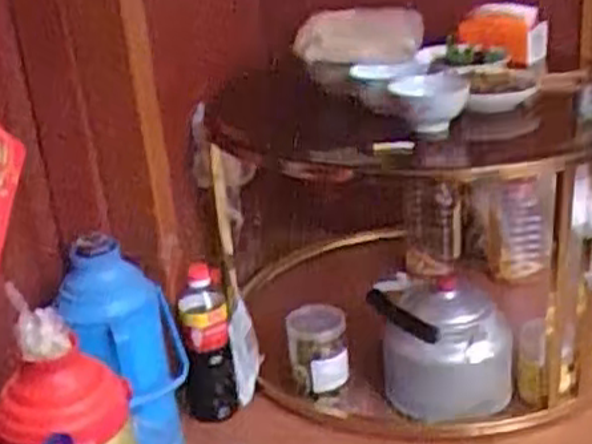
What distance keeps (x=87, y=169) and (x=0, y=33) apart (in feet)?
0.704

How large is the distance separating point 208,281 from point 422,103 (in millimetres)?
418

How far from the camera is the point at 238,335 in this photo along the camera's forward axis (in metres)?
1.346

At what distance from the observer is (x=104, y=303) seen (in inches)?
45.61

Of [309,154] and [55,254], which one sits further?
[55,254]

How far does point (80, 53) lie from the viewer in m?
1.146

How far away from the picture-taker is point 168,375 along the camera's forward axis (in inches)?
47.62

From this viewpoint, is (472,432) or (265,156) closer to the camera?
(265,156)

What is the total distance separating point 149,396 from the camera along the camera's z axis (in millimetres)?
1211

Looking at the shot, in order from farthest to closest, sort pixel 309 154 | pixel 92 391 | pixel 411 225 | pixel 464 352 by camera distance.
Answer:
pixel 411 225 > pixel 464 352 > pixel 309 154 > pixel 92 391

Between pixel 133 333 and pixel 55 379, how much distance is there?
23.8 centimetres

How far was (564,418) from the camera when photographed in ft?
4.235

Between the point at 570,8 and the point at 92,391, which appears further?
the point at 570,8

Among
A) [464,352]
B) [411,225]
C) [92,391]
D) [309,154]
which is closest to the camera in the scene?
[92,391]

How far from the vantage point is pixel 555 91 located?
1309 mm

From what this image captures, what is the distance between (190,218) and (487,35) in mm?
569

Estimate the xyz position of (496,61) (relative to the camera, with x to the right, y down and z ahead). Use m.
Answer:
(0.320, -0.255, 1.354)

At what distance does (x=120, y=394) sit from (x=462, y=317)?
20.87 inches

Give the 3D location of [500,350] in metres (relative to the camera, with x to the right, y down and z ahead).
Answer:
(0.308, 0.193, 1.279)

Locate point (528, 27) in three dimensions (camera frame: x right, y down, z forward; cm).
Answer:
(38.1, -31.9, 139.0)

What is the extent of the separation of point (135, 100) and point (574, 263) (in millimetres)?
662

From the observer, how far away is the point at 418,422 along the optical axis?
4.362ft

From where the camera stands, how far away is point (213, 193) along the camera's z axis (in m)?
1.421
